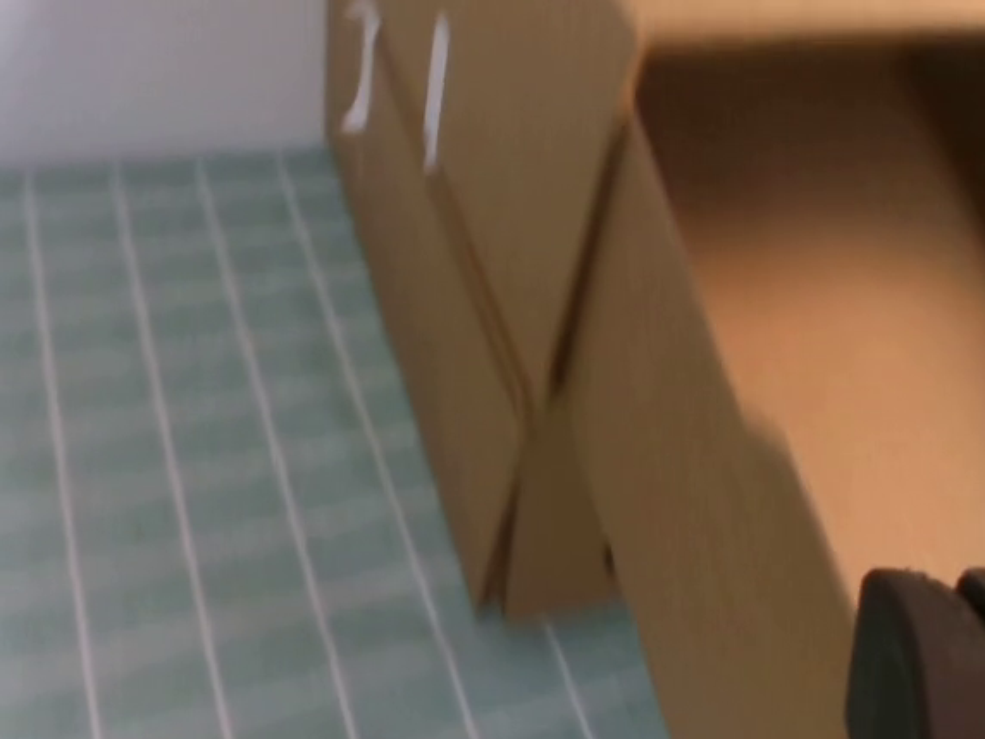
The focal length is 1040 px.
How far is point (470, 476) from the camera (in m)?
0.453
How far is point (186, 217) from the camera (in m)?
0.611
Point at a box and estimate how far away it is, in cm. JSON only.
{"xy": [526, 529], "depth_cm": 41.6}
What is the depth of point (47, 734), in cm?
42.0
